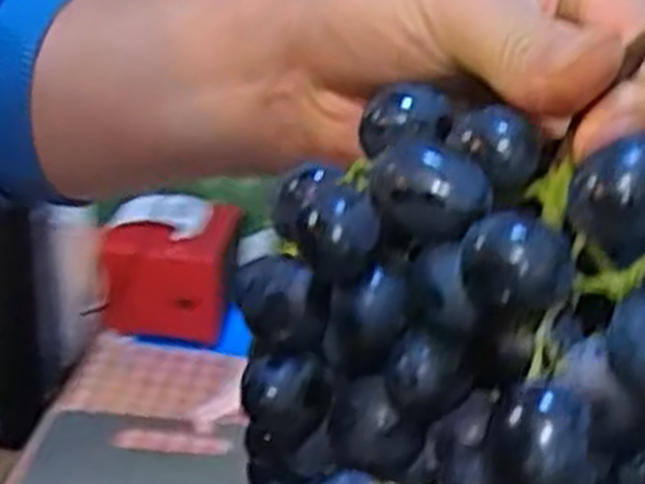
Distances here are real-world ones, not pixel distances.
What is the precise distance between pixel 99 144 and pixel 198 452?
0.617 meters

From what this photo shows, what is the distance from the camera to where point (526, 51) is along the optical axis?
24.7 cm

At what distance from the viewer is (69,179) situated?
393 millimetres

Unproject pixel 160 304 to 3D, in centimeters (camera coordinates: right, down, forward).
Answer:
(-16.5, 6.4, 103.1)

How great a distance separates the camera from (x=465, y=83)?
10.17 inches

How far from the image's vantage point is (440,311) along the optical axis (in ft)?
0.741

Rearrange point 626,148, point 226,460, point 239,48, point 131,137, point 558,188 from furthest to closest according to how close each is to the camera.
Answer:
point 226,460 > point 131,137 > point 239,48 > point 558,188 > point 626,148

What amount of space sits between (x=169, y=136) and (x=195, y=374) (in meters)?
0.696

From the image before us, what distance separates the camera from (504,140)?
0.242 m

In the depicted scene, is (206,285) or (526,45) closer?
(526,45)

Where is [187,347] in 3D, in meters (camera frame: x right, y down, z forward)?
(-0.140, 0.109, 1.047)

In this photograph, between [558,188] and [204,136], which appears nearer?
[558,188]

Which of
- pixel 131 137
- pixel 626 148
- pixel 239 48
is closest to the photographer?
pixel 626 148

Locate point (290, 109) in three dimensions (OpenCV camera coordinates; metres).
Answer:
(-0.010, -0.042, 0.317)

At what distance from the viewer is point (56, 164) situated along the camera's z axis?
0.389m

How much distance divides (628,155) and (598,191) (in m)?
0.010

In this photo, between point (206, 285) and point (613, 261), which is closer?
point (613, 261)

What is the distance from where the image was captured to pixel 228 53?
0.327 metres

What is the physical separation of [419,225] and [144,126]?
0.157 m

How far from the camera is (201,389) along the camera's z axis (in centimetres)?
100.7

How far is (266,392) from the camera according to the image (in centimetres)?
25.8

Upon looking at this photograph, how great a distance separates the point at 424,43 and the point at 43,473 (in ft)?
2.604

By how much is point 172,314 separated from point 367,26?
802 millimetres
